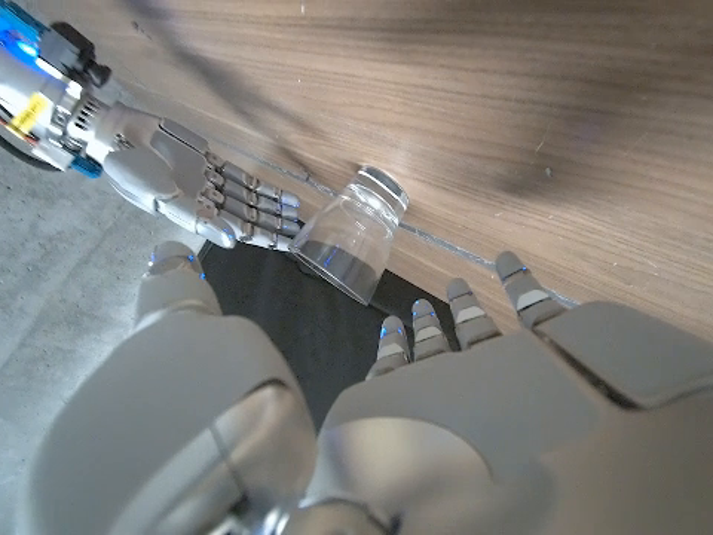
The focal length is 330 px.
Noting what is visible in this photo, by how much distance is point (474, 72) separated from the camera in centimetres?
16.2

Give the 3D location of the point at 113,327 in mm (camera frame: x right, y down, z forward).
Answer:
(-679, 158, 980)

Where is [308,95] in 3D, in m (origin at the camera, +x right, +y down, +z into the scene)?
(-0.040, -0.135, 0.292)

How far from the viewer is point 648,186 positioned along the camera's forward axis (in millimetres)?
150

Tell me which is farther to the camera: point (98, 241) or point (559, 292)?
point (98, 241)

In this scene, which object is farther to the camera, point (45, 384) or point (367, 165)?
point (45, 384)

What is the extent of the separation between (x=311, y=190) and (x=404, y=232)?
19.6cm

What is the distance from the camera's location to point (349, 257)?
12.28 inches

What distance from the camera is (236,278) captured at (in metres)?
0.911

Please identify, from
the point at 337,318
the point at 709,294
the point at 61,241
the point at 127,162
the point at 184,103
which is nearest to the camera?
the point at 709,294

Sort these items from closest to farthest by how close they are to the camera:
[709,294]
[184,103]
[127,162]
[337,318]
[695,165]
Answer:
1. [695,165]
2. [709,294]
3. [127,162]
4. [184,103]
5. [337,318]

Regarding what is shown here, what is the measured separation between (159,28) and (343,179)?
237 millimetres

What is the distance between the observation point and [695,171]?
0.428 ft

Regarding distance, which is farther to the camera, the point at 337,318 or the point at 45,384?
the point at 45,384

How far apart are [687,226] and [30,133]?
1.404 ft

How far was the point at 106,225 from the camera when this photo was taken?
0.880 meters

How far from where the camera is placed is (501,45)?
0.466 ft

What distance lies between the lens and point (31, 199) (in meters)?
0.769

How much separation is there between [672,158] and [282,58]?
0.255 metres

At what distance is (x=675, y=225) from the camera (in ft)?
0.519

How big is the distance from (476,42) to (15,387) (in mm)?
1209

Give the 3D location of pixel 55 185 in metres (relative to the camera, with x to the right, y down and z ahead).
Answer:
(-0.662, -0.166, 0.788)

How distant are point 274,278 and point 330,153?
0.527m
